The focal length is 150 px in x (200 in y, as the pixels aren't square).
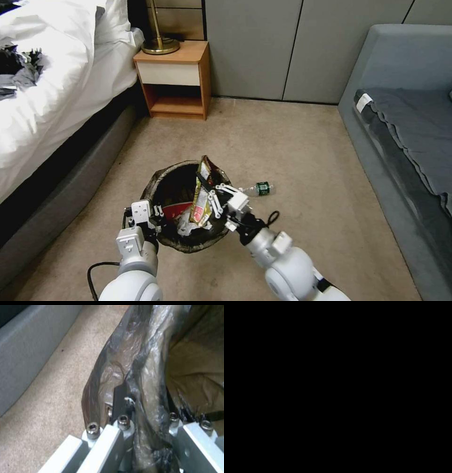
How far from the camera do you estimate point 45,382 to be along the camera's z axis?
60.9 cm

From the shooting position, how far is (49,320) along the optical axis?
619mm

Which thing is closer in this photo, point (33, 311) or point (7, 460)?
point (7, 460)

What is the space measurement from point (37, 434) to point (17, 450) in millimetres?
61

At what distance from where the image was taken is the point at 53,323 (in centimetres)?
64.6

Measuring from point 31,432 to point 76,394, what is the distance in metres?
0.178

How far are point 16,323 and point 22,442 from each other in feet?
0.947

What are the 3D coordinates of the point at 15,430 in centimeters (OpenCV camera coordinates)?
(-31.6, 10.2, 50.0)

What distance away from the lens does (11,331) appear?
473mm

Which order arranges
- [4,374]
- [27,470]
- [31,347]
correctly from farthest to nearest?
[31,347]
[4,374]
[27,470]

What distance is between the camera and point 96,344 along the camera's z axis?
28.57 inches

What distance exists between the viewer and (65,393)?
0.579 metres

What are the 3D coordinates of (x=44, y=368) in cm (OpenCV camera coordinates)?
(-29.2, -6.8, 65.2)

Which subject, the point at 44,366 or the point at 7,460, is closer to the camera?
the point at 7,460

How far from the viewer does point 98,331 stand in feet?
2.578

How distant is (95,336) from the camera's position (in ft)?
2.513

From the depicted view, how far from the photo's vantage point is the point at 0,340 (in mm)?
451

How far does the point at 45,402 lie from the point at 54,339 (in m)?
0.246

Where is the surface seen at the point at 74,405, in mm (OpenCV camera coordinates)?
(-135, 46, 549)

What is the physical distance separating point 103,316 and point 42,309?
15.03 inches

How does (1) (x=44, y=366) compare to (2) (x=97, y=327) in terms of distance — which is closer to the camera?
(1) (x=44, y=366)

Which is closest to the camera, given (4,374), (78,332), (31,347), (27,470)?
(27,470)

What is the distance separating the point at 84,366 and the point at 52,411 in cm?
19.7
